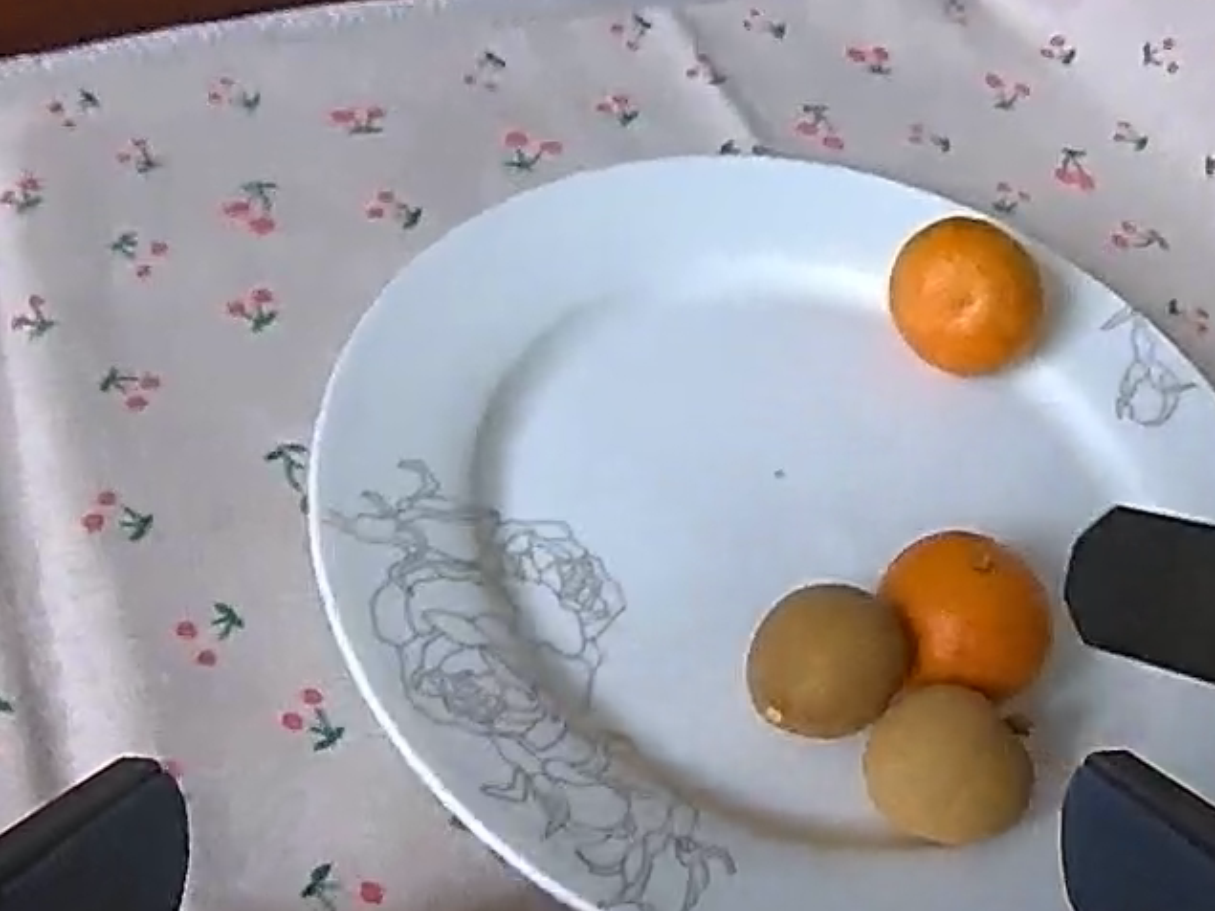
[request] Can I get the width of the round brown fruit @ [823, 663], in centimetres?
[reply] 2.6 centimetres
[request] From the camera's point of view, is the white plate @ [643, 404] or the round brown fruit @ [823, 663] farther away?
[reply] the white plate
